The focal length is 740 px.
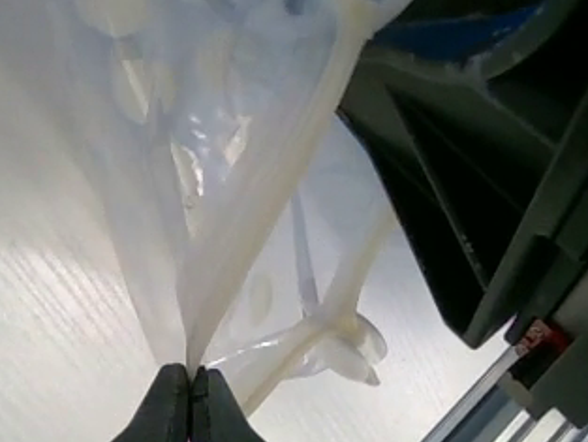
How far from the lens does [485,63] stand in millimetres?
109

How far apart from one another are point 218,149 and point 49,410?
0.111 meters

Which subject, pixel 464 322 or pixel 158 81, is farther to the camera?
pixel 158 81

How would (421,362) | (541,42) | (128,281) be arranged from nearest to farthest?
(541,42)
(128,281)
(421,362)

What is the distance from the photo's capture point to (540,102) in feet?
0.342

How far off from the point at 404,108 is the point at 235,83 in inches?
3.59

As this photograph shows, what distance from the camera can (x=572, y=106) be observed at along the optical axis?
102mm

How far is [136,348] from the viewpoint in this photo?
0.875 ft

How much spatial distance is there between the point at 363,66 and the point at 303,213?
0.136 meters

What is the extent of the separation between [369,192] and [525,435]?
21.0 cm

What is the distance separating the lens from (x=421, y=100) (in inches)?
5.87

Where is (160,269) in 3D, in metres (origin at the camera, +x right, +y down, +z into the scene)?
(-0.048, 0.018, 0.260)

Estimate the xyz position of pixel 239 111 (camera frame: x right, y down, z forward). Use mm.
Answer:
(-18, -34, 236)

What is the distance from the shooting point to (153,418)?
0.111 m

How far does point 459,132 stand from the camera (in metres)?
0.145

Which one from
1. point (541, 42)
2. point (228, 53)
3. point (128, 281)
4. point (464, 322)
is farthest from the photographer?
point (128, 281)

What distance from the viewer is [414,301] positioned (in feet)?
1.163

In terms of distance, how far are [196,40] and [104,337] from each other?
10.8 cm

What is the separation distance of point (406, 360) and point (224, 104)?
179mm

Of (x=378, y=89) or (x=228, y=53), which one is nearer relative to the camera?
(x=378, y=89)

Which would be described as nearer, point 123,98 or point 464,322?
point 464,322

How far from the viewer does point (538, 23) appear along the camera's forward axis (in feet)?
0.312

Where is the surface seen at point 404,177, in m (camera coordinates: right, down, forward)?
(0.025, -0.010, 0.175)
